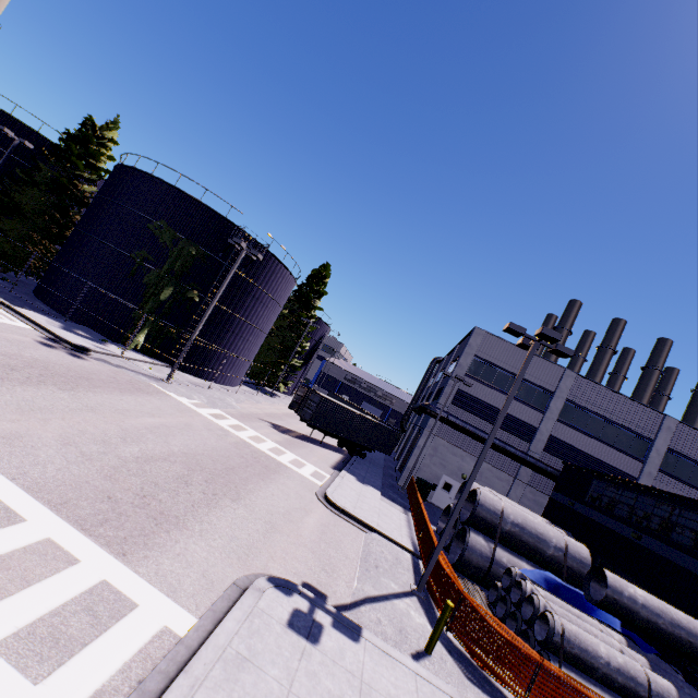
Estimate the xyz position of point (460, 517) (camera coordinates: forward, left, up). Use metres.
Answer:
(18.19, -5.83, -8.78)

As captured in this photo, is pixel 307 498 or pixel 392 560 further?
pixel 307 498

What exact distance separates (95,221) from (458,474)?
114ft

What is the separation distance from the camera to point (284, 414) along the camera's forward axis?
1344 inches

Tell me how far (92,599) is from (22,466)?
422 cm

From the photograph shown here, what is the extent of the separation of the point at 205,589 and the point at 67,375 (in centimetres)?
1234

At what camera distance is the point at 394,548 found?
14.9 m

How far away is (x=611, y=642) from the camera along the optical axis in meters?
11.3

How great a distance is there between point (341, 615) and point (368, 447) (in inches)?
960

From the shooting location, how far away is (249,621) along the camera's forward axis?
267 inches

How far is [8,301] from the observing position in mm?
21625

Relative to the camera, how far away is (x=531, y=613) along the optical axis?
39.9ft

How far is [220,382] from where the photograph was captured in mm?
31156

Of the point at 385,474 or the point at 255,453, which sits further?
the point at 385,474

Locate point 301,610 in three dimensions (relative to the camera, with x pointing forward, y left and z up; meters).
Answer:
(7.86, 1.07, -5.88)

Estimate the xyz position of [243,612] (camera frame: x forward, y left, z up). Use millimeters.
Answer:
(6887, 2077, -5197)

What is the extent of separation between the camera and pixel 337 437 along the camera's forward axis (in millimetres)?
29875

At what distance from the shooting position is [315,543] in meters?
11.9

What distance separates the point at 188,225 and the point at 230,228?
3043 mm

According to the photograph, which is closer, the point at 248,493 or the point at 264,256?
the point at 248,493

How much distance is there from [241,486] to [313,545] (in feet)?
11.6

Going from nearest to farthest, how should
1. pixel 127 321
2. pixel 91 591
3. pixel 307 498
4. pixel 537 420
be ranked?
pixel 91 591, pixel 307 498, pixel 127 321, pixel 537 420

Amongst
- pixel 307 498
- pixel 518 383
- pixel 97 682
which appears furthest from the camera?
pixel 307 498
